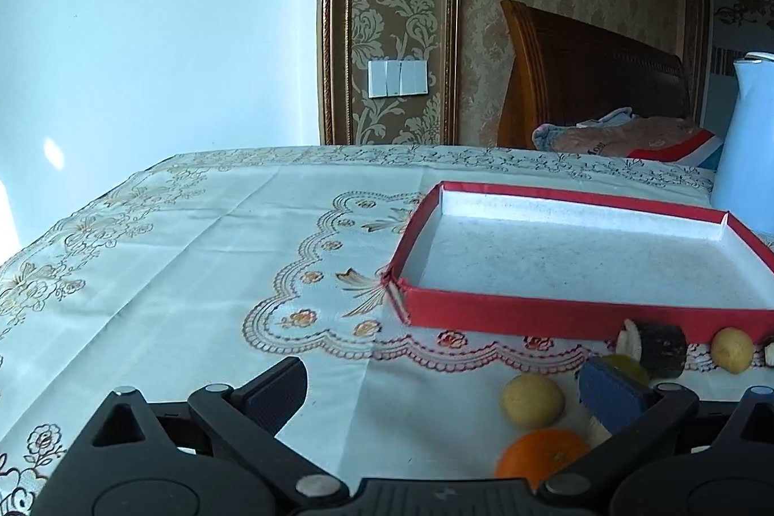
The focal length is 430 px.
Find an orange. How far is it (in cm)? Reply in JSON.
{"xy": [541, 453], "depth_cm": 14.7}
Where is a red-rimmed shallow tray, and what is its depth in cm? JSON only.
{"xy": [491, 258], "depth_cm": 34.7}
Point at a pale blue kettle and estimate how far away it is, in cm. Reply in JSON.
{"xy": [768, 173], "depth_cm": 41.7}
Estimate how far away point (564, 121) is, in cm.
135.6
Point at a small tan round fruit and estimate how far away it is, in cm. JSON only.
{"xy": [532, 402], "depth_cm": 18.7}
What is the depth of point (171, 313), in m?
0.259
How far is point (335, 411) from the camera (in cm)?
19.9
